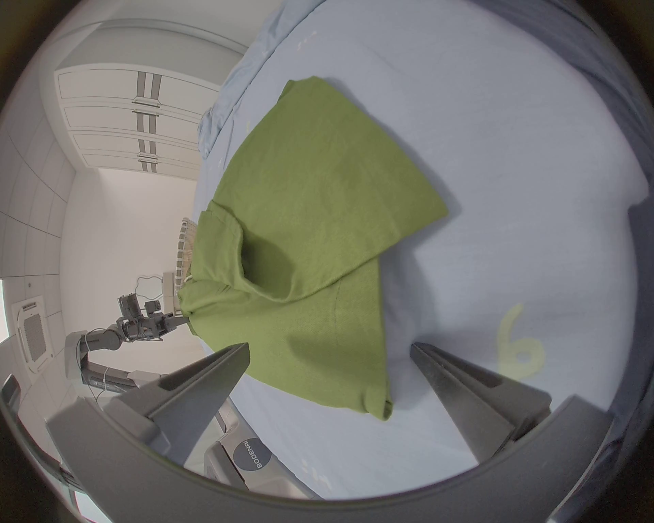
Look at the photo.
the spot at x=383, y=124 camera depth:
90 mm
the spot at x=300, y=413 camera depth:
134 mm
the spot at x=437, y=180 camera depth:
71 mm
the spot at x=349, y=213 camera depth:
96 mm
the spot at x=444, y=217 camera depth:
70 mm
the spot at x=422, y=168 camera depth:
76 mm
